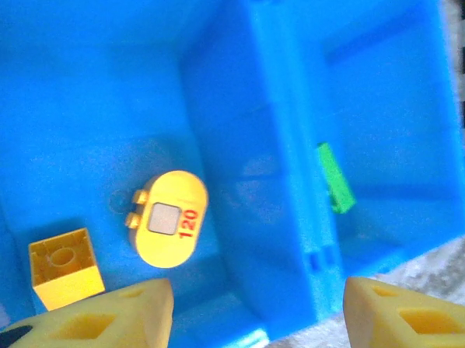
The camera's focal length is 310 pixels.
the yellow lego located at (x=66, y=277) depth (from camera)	0.168 m
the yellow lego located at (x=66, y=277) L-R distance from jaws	0.106 m to the left
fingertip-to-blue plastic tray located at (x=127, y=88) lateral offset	0.092 m to the left
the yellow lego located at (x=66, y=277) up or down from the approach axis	down
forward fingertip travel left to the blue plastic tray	0.152 m
